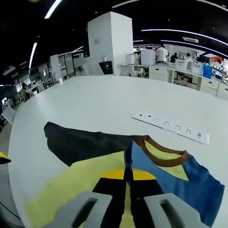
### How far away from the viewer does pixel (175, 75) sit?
3315 millimetres

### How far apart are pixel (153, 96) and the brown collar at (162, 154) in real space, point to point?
377 millimetres

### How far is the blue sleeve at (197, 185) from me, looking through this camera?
115 millimetres

